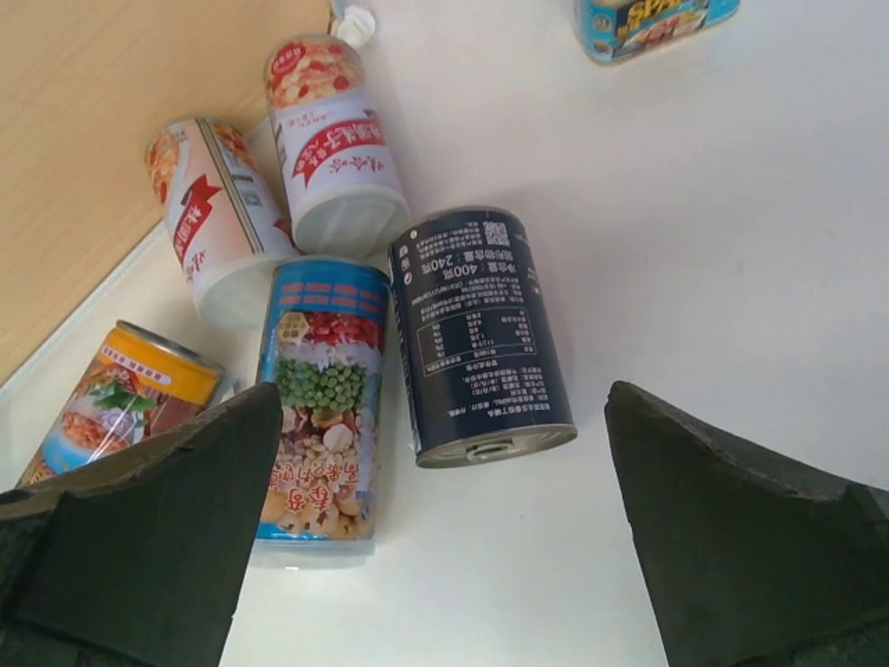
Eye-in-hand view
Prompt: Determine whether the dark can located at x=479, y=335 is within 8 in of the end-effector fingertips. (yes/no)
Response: yes

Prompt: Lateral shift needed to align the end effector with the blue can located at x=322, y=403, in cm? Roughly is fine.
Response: left 6

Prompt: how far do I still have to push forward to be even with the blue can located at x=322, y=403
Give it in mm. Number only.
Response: 50

